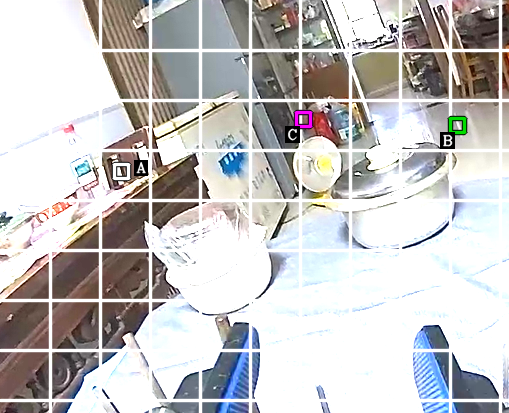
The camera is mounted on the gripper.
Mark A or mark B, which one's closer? Mark A is closest.
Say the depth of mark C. It's about 4.10 m away.
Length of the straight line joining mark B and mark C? They're about 1.41 m apart.
